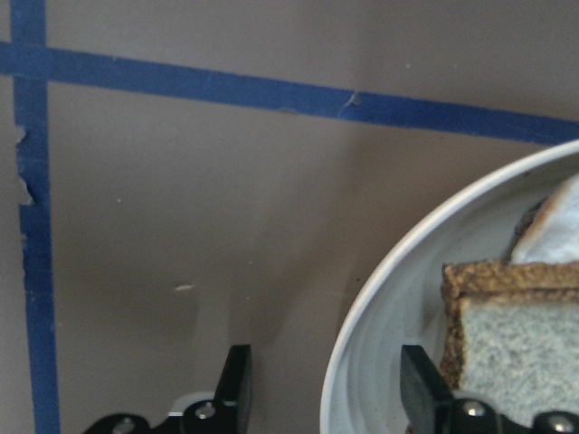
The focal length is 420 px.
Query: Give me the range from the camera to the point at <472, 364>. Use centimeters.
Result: 13.1 cm or so.
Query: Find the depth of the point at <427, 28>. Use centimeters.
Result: Depth: 13.6 cm.
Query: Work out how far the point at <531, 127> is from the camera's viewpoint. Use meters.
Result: Looks like 0.150 m.
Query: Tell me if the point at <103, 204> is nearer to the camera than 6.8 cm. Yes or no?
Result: No.
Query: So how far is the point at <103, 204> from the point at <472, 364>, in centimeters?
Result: I'd say 13.1 cm.
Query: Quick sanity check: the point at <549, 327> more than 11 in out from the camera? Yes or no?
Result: No.
